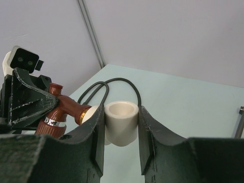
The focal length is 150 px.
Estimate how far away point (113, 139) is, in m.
0.138
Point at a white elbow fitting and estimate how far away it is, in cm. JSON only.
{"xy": [120, 122], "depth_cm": 12.7}
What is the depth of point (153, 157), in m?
0.075
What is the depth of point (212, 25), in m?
0.495
